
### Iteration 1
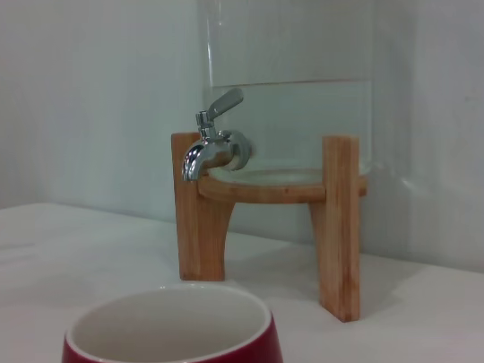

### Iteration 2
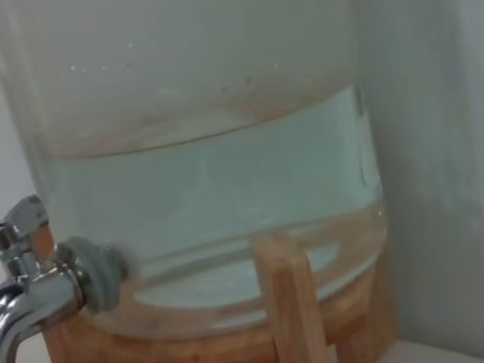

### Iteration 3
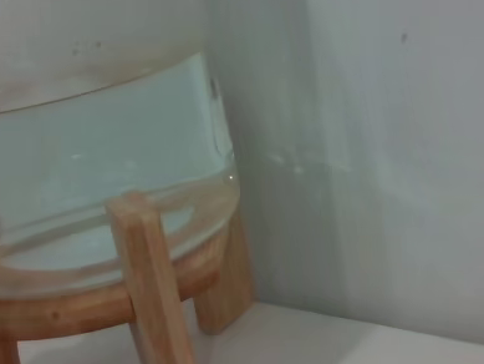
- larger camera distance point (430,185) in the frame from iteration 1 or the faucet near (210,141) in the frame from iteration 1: point (430,185) in the frame from iteration 1
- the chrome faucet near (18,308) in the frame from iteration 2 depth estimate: 12 inches

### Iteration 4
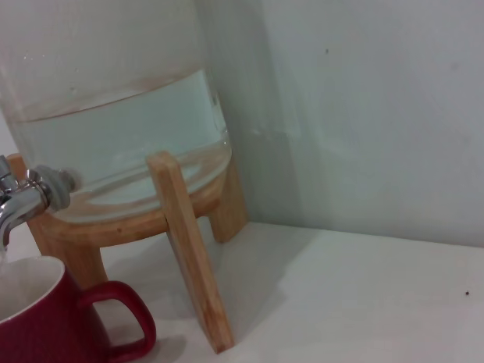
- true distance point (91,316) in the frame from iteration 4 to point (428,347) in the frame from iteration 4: 9 inches
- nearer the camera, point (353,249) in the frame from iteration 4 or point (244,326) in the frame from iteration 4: point (244,326) in the frame from iteration 4
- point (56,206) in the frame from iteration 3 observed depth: 12 inches
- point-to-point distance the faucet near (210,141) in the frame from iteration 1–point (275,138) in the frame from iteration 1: 2 inches
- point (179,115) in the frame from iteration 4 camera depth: 13 inches
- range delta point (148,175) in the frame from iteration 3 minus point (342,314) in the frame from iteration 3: -6 inches
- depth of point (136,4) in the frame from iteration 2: 12 inches
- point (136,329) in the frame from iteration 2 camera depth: 13 inches
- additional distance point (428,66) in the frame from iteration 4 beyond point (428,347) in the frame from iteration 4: 2 inches
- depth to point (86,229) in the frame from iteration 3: 12 inches
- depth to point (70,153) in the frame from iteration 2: 12 inches
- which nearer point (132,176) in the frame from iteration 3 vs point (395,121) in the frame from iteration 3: point (132,176) in the frame from iteration 3
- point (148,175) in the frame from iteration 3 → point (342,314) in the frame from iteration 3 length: 8 inches
